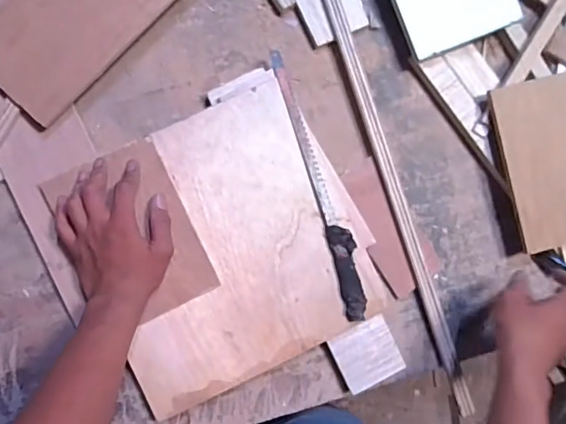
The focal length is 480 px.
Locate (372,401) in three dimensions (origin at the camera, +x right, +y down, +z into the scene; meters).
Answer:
(0.259, 0.556, 1.413)

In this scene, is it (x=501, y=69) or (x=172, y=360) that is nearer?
(x=172, y=360)

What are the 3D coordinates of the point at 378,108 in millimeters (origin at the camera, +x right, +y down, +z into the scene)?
(119, -130, 611)

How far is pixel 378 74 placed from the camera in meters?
0.612

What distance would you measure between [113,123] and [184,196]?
124 millimetres

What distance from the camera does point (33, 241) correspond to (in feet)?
1.785

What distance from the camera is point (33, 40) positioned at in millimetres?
516

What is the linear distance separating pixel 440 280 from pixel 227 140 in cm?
32.0

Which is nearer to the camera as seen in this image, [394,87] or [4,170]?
[4,170]

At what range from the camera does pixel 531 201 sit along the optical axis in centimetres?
59.2

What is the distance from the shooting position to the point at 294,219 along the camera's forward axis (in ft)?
1.842

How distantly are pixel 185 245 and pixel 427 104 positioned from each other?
1.148 feet

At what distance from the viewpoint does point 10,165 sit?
0.532 m

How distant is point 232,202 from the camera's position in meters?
0.557

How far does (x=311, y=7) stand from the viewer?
0.589 meters

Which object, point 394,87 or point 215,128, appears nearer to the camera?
point 215,128

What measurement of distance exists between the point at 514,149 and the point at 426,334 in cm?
25.2

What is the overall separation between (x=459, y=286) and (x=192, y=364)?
0.346 metres

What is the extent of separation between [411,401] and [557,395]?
1.294 ft

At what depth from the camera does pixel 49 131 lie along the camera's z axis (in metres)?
0.540

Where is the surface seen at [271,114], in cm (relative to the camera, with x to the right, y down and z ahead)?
(-1.4, -11.3, 56.0)
